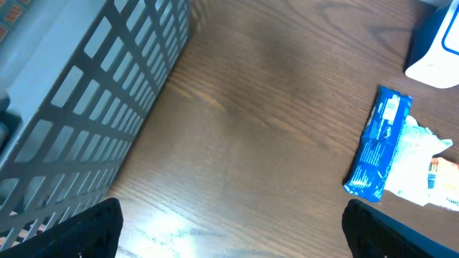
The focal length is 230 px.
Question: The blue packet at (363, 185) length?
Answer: approx. 0.185 meters

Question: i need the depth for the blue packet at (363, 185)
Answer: approx. 0.363 meters

